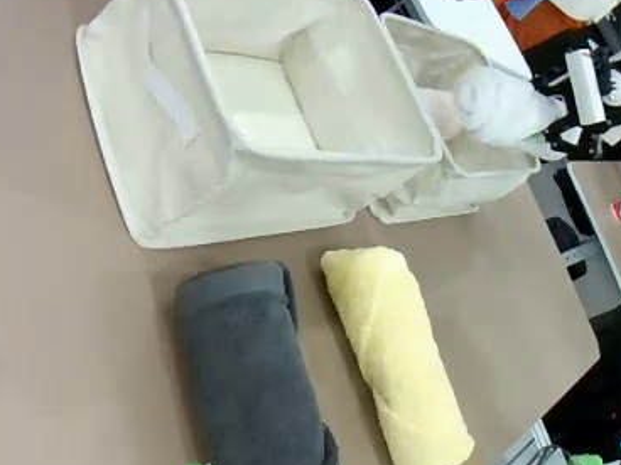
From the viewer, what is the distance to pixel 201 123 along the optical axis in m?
0.405

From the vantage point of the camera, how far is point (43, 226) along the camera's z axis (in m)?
0.406

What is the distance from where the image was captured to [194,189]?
1.384 feet

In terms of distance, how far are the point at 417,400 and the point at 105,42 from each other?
40.7 centimetres

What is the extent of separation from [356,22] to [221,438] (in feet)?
1.481

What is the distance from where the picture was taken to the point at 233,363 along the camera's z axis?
39.4cm

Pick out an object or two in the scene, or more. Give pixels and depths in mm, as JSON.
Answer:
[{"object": "rolled dark grey towel", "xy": [260, 415], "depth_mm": 383}, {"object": "rolled pale yellow towel", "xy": [395, 356], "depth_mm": 524}]

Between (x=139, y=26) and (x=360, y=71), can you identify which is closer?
(x=139, y=26)

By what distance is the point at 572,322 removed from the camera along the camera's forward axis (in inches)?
40.17

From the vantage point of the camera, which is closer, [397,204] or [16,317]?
[16,317]

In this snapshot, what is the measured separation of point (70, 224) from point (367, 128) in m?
0.329

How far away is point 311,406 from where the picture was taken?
1.336 ft

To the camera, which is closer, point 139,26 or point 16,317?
point 16,317

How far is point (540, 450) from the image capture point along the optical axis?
103.1 cm

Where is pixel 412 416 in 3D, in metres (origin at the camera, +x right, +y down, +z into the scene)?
(0.087, 0.160, 0.508)

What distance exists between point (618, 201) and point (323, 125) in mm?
1889

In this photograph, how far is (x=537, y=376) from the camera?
821mm

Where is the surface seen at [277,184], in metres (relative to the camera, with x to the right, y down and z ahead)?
(-0.025, -0.036, 0.456)
